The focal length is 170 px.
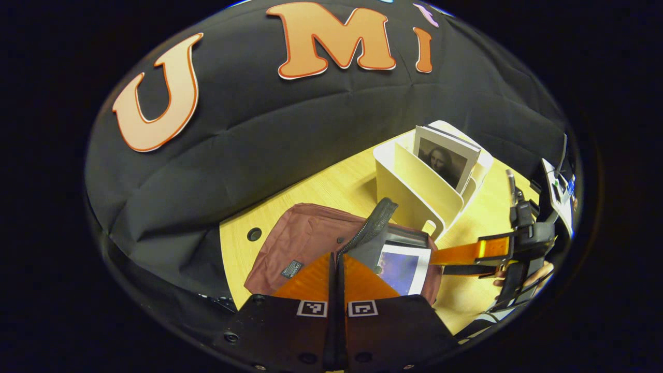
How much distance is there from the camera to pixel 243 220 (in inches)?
19.89

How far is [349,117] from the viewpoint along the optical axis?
45.7cm

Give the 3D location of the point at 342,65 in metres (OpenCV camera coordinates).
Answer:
(0.032, -0.353, 0.305)

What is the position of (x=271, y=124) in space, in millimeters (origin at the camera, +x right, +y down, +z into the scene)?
(-139, -175, 350)

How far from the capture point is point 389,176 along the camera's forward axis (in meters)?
0.336

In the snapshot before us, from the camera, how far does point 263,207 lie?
536mm

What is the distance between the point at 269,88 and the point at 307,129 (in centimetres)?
17.0

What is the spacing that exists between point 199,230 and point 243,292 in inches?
12.21

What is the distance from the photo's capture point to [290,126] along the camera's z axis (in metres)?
0.383

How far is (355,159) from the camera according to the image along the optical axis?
64.0 cm

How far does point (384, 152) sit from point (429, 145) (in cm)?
11.4

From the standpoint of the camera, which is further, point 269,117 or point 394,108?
point 394,108

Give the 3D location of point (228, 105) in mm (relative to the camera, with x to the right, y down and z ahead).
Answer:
(-212, -200, 256)

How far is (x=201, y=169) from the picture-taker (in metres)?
0.316

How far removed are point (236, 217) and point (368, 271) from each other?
54.9 cm

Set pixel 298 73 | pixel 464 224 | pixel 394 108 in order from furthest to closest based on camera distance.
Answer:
pixel 394 108 > pixel 464 224 > pixel 298 73

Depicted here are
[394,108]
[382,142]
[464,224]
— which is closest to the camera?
[464,224]

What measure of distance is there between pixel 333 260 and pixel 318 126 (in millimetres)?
404

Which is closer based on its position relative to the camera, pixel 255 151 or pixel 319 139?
pixel 255 151

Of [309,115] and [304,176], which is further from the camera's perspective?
[304,176]

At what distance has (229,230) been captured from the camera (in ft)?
1.579

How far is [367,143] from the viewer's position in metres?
0.599

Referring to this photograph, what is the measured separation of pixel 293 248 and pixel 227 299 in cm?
52.1
